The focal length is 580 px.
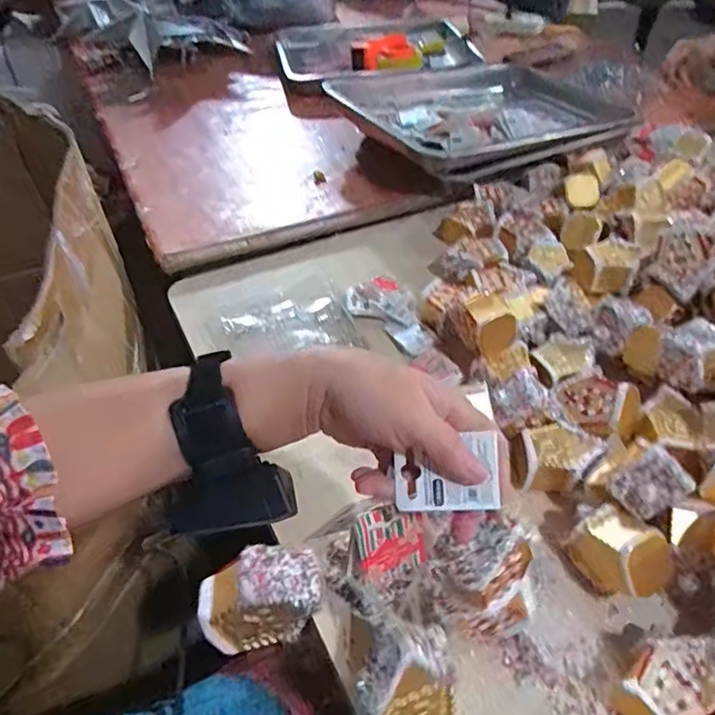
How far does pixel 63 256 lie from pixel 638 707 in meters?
0.619

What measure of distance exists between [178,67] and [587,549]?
1.265 metres

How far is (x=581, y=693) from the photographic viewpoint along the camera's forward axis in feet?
1.489

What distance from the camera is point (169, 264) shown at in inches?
30.99

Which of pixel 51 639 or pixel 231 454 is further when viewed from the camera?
pixel 51 639

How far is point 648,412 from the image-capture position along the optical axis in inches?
23.04

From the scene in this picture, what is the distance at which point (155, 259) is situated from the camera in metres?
0.781

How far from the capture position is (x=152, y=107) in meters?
1.167

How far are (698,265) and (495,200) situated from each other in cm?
31.5

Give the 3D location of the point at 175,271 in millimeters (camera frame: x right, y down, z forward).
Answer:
(-249, -117, 790)

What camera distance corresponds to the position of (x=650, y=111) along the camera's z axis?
47.19 inches

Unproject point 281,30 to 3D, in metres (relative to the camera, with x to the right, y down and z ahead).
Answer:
(-0.184, -0.796, 1.411)

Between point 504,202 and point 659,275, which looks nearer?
point 659,275

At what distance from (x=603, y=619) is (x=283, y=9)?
144.5cm

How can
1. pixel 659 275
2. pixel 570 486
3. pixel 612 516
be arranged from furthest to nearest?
pixel 659 275, pixel 570 486, pixel 612 516

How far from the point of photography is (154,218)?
0.858 metres

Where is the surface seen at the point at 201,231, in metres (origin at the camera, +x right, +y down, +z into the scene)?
(-0.228, -0.183, 0.845)

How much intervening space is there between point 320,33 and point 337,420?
1304 millimetres

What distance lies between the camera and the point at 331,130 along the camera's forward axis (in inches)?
43.46

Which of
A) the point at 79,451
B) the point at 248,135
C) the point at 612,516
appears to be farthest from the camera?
the point at 248,135

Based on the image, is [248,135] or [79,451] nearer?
[79,451]

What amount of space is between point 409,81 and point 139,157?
1.661 ft

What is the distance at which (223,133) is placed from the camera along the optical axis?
1.067 metres
